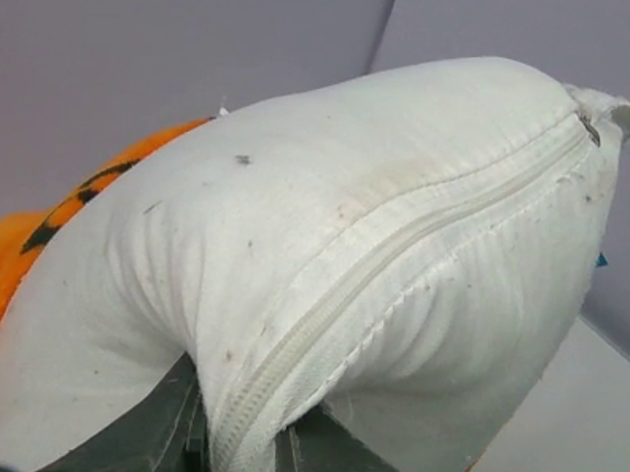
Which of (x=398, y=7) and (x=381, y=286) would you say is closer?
(x=381, y=286)

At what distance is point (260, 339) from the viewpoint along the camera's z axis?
0.112 meters

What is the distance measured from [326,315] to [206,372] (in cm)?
2.5

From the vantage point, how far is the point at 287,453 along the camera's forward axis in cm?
9.1

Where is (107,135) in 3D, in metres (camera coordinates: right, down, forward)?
(-0.252, -0.121, 0.749)

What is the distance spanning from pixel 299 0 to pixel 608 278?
0.581 meters

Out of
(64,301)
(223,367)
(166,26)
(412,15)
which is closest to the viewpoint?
(223,367)

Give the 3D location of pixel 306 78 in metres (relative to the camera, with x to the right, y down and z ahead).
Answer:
(-0.015, -0.237, 0.971)

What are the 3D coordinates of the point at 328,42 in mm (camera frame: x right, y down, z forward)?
(18, -285, 951)

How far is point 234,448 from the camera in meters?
0.100

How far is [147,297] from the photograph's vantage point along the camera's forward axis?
132mm

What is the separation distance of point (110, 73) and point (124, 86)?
0.098 ft

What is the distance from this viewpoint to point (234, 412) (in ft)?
0.339

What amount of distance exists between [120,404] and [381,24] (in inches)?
38.11

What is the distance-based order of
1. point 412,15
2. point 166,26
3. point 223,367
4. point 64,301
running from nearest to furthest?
point 223,367 → point 64,301 → point 166,26 → point 412,15

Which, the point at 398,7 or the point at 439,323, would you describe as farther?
the point at 398,7

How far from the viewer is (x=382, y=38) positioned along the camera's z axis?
104.9 cm

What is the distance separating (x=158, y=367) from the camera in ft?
0.440

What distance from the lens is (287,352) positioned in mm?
110

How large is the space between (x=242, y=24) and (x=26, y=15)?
28.8cm

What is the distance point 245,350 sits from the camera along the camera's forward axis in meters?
0.111

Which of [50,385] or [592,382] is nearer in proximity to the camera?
[50,385]

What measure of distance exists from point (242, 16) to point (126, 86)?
17.3 cm
